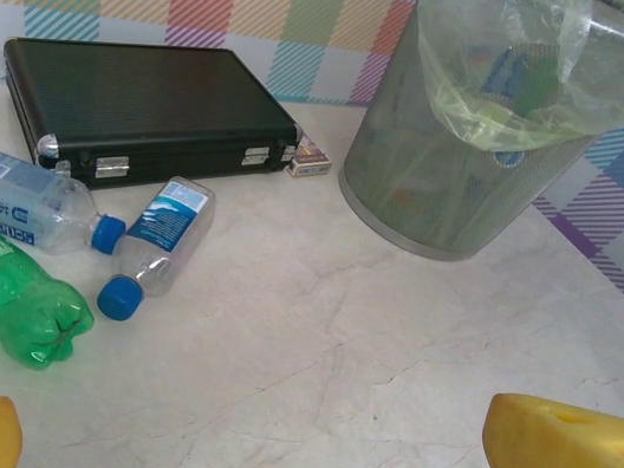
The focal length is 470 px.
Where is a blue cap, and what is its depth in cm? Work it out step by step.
Position in the image: (121, 297)
Endpoints: (104, 314), (136, 282)
Size in the image = √((136 - 104)² + (314 - 282)²) = 45 px
True size ≈ 3.4 cm
Distance = focal length × true size / size in the image = 470 × 3.4 / 45 = 35.5 cm
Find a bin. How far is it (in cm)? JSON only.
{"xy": [507, 76], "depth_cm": 38.8}
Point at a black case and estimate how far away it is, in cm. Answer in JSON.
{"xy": [114, 115], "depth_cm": 46.5}
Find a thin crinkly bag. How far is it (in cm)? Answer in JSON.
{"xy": [528, 58], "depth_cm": 36.9}
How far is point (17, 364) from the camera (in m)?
0.33
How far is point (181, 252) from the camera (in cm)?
39.3
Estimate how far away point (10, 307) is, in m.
0.31
